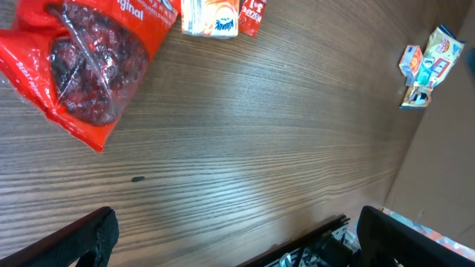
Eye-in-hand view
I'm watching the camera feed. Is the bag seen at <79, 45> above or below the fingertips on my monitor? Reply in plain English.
In the 2D image, the bag seen at <79, 45> is above the fingertips.
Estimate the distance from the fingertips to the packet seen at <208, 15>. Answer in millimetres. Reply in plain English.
Measured from the fingertips, the packet seen at <208, 15> is 169 mm away.
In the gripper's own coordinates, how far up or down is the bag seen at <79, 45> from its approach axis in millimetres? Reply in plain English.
The up/down offset of the bag seen at <79, 45> from the tool axis, in the gripper frame, is 57 mm up.
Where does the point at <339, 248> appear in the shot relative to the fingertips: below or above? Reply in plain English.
The point at <339, 248> appears below the fingertips in the shot.
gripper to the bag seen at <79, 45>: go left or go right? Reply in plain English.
Horizontally, the bag seen at <79, 45> is offset from the gripper to the left.
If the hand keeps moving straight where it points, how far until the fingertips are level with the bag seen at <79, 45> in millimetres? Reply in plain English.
For the fingertips to be even with the bag seen at <79, 45>, the arm must advance 79 mm.
